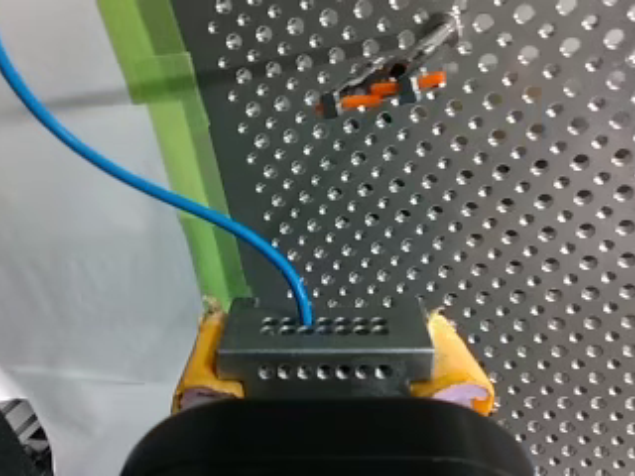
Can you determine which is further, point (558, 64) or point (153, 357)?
point (153, 357)

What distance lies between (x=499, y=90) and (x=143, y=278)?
294mm

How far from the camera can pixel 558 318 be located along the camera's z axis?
0.37 m

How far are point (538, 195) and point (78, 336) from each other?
0.41 metres

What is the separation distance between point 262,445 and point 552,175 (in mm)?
294

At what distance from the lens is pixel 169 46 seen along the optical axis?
0.37 meters

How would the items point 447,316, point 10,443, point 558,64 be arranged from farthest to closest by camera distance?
point 10,443 → point 447,316 → point 558,64

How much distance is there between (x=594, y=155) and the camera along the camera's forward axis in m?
0.32

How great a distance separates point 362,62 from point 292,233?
12.0 cm

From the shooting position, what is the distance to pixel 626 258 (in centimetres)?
34.2

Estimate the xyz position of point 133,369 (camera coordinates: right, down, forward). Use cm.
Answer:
(-16.1, 11.5, 52.0)

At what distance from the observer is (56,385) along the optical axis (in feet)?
1.91

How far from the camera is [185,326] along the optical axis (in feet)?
1.54

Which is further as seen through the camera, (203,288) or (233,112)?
(203,288)

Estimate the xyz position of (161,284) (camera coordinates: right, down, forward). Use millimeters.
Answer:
(-120, 36, 460)

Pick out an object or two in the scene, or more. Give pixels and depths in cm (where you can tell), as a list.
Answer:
- grey connector (324, 348): 10.9 cm
- white sheet (10, 276): 52.1 cm
- green tape (189, 149): 39.5 cm
- blue cable (137, 187)

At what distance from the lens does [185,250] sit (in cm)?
43.5

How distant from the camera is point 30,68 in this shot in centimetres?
41.0
